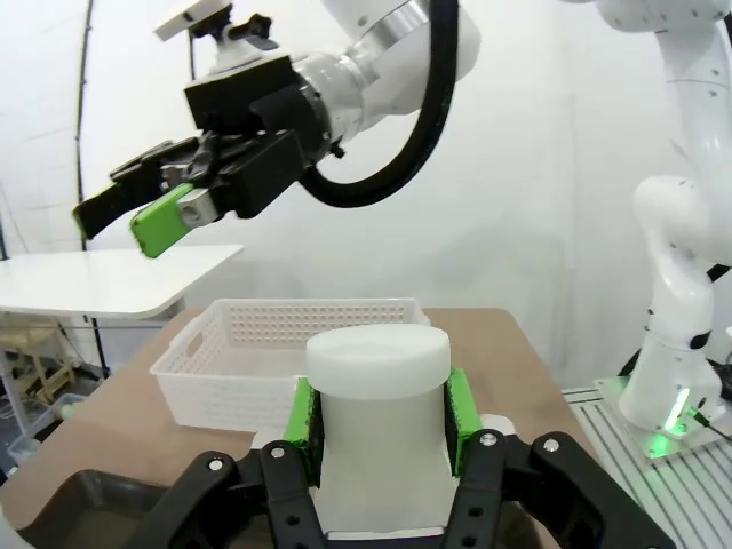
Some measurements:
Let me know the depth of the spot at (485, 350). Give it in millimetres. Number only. 554
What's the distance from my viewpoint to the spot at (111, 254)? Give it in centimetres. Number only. 122.7
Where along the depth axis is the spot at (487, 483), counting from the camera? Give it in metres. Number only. 0.089
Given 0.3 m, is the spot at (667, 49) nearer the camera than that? No.
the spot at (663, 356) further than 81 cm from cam No.
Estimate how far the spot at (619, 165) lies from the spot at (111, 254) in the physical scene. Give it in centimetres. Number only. 178.7
